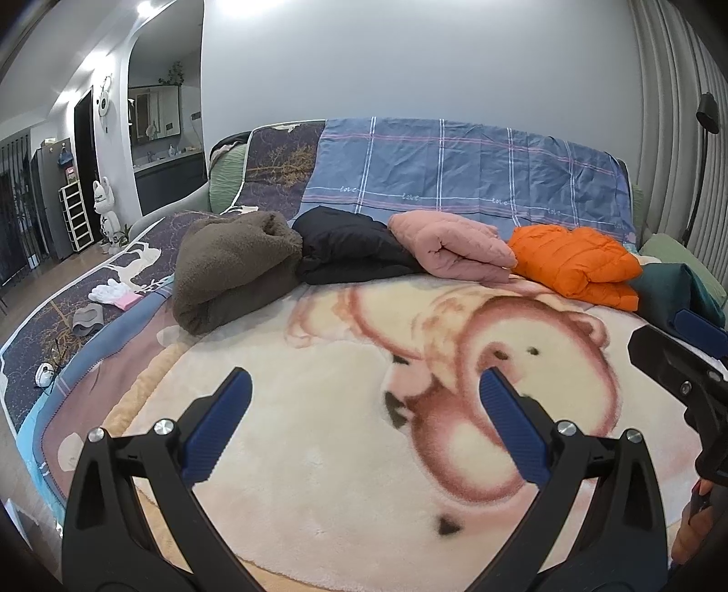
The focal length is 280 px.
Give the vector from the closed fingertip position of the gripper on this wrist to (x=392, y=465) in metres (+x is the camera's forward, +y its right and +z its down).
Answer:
(0.089, 0.027, 0.127)

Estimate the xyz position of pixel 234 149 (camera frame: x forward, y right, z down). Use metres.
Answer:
(1.254, -0.697, -0.754)

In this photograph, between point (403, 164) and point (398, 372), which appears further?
point (403, 164)

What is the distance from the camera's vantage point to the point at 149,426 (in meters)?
0.24

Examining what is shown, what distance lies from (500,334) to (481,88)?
124.3cm

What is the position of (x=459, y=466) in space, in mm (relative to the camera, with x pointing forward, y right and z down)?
(211, 89, 165)

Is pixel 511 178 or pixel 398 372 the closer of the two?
pixel 398 372

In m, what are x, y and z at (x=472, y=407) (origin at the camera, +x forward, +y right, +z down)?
(0.267, 0.118, 0.128)

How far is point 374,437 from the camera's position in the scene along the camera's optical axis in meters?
0.25

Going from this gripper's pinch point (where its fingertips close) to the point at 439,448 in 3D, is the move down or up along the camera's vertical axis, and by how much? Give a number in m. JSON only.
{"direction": "down", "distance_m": 0.118}

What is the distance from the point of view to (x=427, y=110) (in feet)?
3.60

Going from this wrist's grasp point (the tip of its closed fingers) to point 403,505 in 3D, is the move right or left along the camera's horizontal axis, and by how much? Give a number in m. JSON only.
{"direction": "right", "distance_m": 0.034}

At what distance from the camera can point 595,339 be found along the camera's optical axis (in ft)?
1.05

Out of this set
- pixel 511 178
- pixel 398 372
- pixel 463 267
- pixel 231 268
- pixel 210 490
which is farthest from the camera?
pixel 511 178

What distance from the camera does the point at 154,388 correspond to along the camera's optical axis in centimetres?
29.1

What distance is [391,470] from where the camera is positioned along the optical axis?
0.705 feet

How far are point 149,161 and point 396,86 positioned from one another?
3253mm

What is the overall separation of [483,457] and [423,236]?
1.196ft

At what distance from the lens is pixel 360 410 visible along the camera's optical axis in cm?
27.5

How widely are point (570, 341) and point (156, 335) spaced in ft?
2.28

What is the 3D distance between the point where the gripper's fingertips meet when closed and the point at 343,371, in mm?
204

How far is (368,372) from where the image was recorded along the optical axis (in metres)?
0.32

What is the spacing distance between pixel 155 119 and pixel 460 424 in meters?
4.29

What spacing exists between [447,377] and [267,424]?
209 millimetres

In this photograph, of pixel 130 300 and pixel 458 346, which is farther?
pixel 130 300

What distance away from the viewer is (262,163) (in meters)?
1.23

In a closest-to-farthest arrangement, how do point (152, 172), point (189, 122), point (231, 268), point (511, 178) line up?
point (231, 268) < point (511, 178) < point (152, 172) < point (189, 122)
